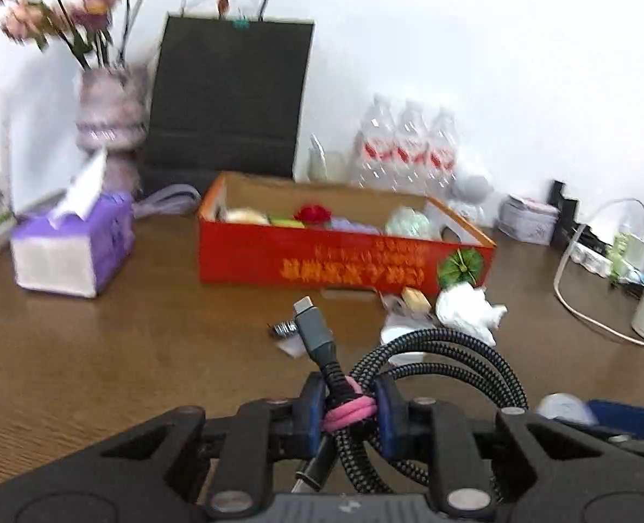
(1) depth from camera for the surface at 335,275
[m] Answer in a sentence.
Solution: It's 0.423 meters away.
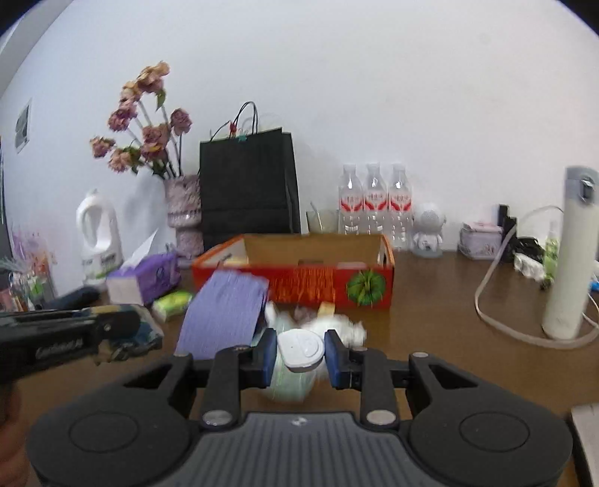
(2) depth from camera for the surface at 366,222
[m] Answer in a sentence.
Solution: It's 0.675 meters away.
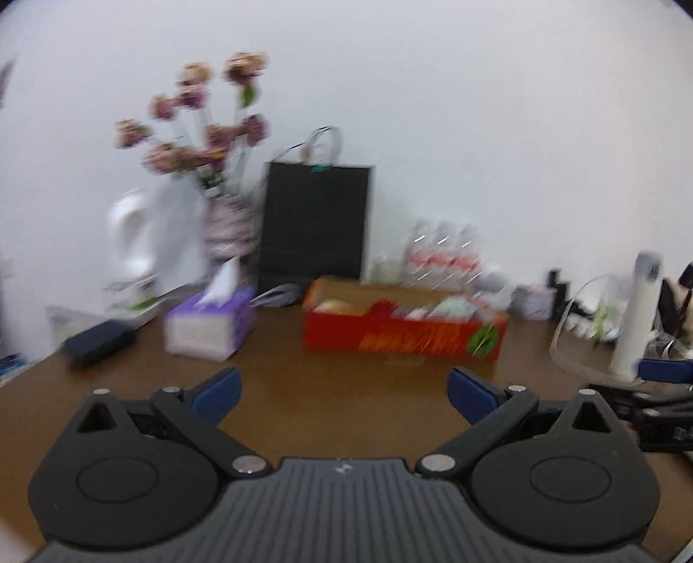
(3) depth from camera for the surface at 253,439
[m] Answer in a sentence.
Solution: It's 0.278 meters away.
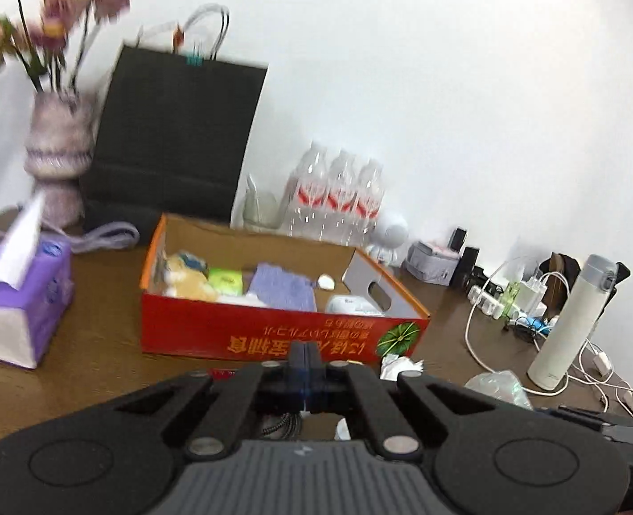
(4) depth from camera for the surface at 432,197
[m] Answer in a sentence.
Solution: It's 0.751 meters away.
